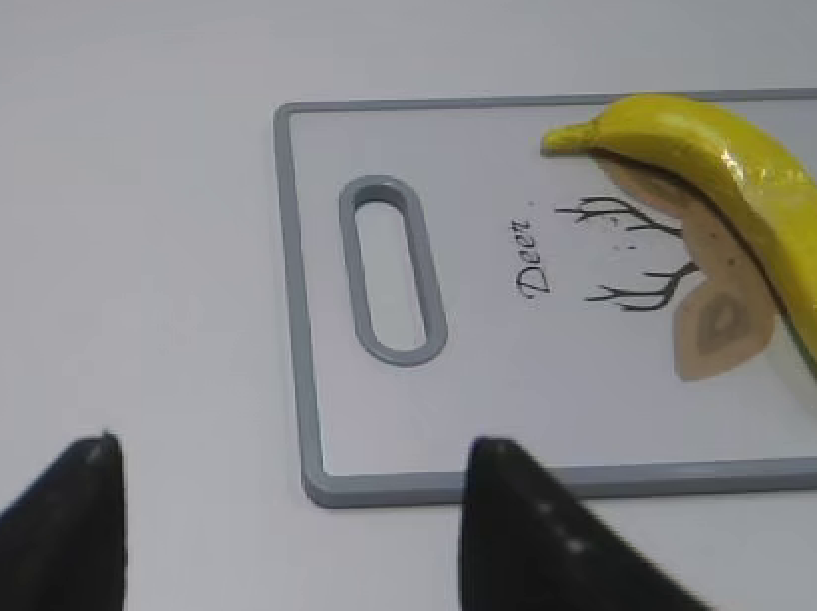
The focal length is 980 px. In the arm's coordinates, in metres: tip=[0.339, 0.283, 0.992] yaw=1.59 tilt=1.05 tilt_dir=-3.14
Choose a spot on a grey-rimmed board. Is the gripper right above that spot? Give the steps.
Grey-rimmed board: pixel (558, 371)
Going straight down, the gripper lands: below the picture
Error right in the picture ≈ 0.123 m
Error up in the picture ≈ 0.175 m
Picture right, in the arm's axes = (cos(yaw), sin(yaw)) = (cos(1.59), sin(1.59)) = (-0.019, 1.000)
Picture up, in the arm's axes = (-sin(yaw), cos(yaw)) = (-1.000, -0.019)
Move = error right × picture right + error up × picture up = 0.123 × (-0.019, 1.000) + 0.175 × (-1.000, -0.019) = (-0.177, 0.120) m
Goal = tip + move = (0.339, 0.283) + (-0.177, 0.120) = (0.162, 0.403) m
Length of the move = √((-0.177)² + 0.120²) = 0.214 m
Lined up (within 0.02 m)? 0.214 ≥ 0.02, so no
